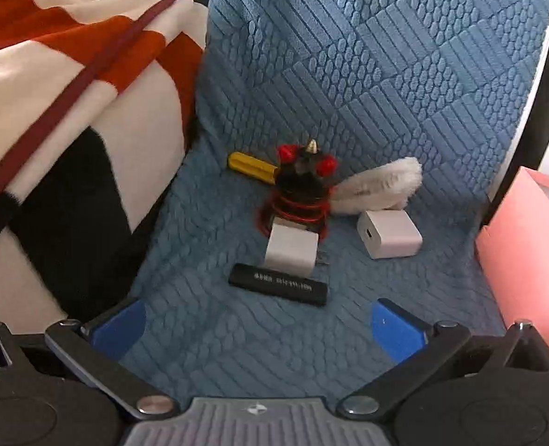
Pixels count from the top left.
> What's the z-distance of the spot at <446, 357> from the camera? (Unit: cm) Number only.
7.6
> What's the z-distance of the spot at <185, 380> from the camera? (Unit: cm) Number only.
18.4
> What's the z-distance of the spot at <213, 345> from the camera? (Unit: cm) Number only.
20.4
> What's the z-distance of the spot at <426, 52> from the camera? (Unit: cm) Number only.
28.7
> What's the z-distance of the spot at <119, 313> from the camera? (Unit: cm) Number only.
10.8
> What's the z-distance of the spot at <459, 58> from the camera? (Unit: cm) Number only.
28.2
